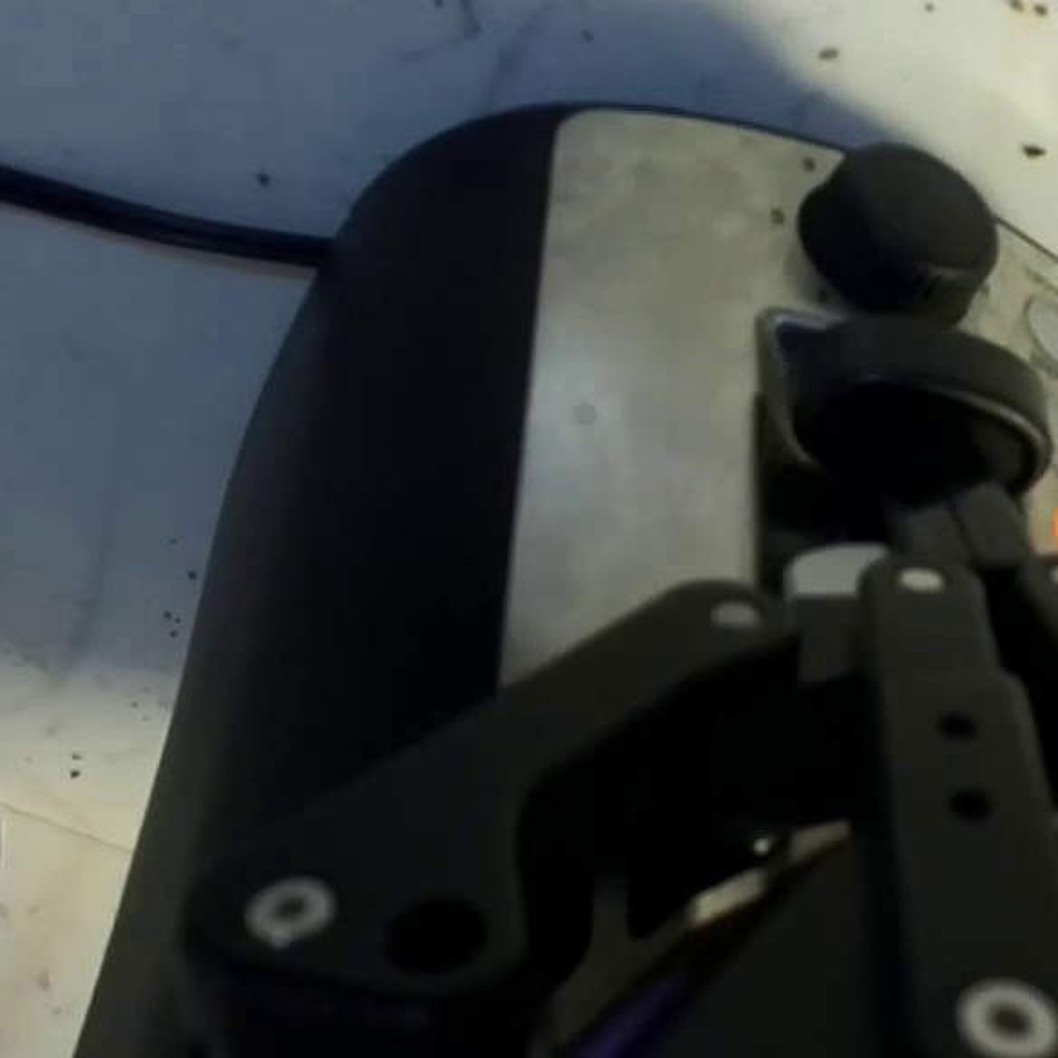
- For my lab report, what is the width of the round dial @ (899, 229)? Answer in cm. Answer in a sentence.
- The estimated width of the round dial @ (899, 229) is 2.7 centimetres.
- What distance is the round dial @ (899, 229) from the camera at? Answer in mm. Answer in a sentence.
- Looking through the camera, the round dial @ (899, 229) is about 186 millimetres away.
